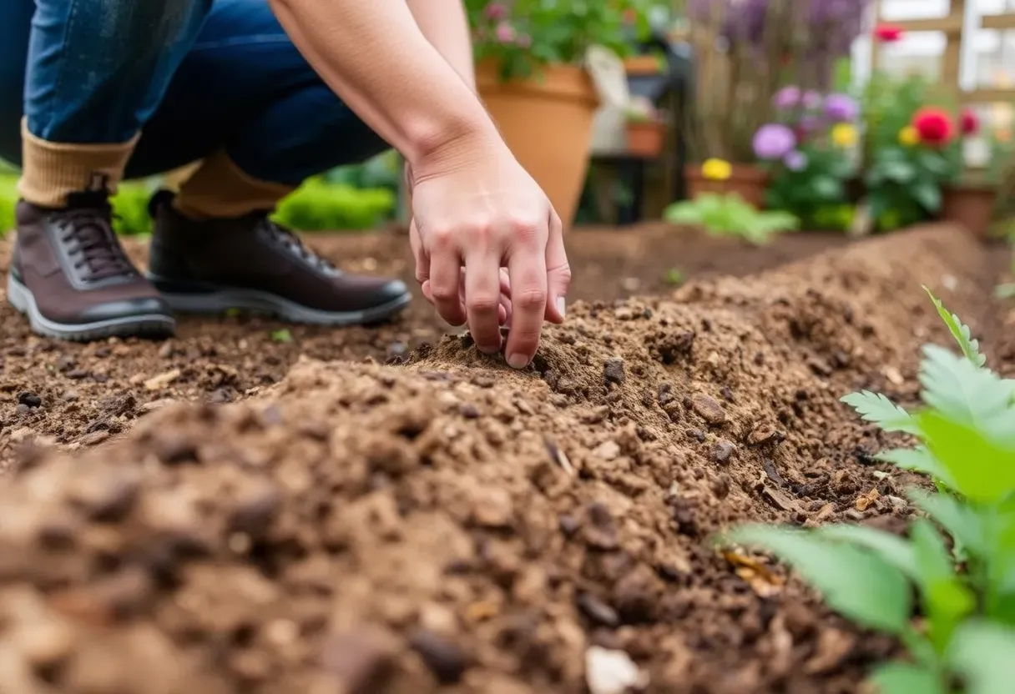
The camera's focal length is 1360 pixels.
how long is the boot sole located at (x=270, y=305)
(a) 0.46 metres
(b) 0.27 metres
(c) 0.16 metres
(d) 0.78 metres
b
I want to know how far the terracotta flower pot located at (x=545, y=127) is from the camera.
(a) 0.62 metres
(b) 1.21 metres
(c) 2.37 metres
c
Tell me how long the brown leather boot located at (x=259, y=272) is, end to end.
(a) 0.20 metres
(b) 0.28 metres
b
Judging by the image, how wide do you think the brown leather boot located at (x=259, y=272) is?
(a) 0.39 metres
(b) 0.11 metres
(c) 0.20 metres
b
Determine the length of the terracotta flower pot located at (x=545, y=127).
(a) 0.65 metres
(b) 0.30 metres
b
